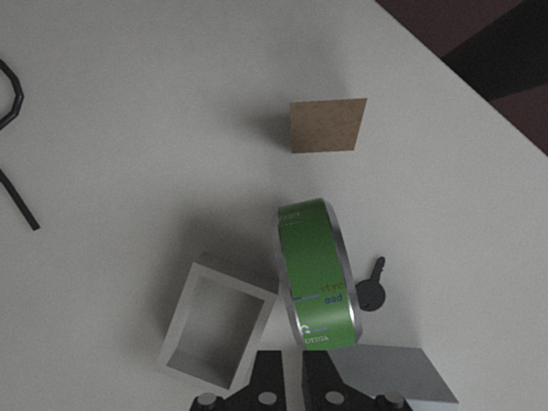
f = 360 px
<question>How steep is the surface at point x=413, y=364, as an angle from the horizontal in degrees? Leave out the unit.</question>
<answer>90</answer>
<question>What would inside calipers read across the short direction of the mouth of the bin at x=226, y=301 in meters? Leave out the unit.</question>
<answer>0.045</answer>
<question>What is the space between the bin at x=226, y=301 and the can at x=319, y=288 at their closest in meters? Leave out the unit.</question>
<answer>0.009</answer>
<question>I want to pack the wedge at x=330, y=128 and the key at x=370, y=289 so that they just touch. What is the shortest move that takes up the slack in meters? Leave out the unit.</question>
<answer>0.076</answer>
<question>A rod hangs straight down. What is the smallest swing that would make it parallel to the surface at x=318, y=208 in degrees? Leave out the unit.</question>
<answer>22</answer>
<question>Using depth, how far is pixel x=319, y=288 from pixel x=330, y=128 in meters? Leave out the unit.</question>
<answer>0.101</answer>
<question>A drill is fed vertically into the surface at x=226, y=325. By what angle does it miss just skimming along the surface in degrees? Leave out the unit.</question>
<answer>90</answer>
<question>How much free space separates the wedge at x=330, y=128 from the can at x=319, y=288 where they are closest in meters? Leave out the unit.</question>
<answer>0.039</answer>
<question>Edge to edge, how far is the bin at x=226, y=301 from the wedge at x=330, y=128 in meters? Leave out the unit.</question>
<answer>0.087</answer>
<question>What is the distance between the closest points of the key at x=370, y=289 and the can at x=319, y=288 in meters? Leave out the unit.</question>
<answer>0.013</answer>
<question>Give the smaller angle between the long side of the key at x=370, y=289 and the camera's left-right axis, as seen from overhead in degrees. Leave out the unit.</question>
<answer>87</answer>
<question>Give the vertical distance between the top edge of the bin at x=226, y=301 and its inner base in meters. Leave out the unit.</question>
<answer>0.022</answer>
